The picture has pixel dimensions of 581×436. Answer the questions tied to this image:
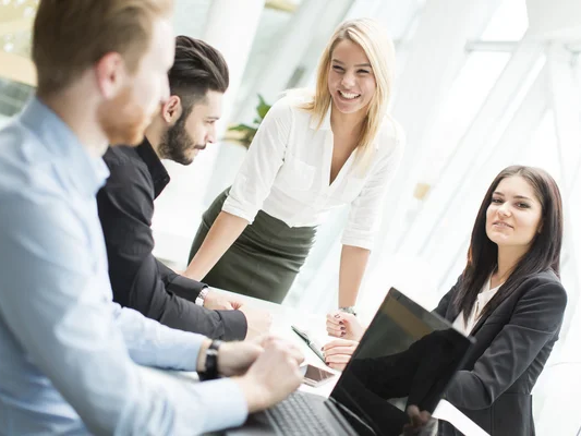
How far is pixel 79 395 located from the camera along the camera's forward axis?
94cm

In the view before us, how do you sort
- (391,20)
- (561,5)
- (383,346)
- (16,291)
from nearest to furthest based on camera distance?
(16,291) < (383,346) < (561,5) < (391,20)

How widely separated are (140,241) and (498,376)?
1133mm

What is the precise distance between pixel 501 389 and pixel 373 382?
0.73m

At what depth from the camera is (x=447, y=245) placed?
535 centimetres

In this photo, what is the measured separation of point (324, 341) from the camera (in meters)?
2.24

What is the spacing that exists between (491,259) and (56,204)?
1943 millimetres

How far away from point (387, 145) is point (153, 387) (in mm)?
1858

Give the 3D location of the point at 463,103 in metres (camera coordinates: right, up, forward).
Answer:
(1.49, 0.99, 5.79)

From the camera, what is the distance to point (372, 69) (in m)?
2.50

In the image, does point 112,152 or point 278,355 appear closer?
point 278,355

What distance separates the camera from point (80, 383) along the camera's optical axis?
0.93 metres

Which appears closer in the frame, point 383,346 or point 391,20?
point 383,346

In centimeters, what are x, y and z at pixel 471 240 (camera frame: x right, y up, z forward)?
(70, -9, 260)

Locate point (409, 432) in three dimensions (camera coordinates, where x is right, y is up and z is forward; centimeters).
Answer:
(24, -43, 135)

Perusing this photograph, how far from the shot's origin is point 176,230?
539 centimetres

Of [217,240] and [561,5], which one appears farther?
[561,5]

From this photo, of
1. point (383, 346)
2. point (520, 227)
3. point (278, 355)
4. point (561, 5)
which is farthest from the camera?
point (561, 5)

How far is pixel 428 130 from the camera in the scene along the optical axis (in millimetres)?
5621

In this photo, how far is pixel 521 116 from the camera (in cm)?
497

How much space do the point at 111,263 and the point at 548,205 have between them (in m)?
1.54

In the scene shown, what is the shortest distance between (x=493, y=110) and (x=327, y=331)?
3.47 m

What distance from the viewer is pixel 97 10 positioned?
3.34 feet
